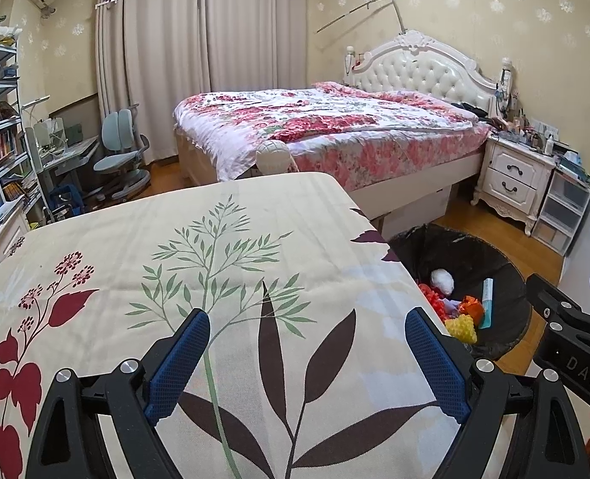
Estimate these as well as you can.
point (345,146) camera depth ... 790 millimeters.
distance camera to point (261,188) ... 425 millimeters.
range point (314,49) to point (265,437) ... 3774 millimeters.
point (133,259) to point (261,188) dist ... 230 millimeters.
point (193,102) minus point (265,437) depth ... 1515 millimeters.
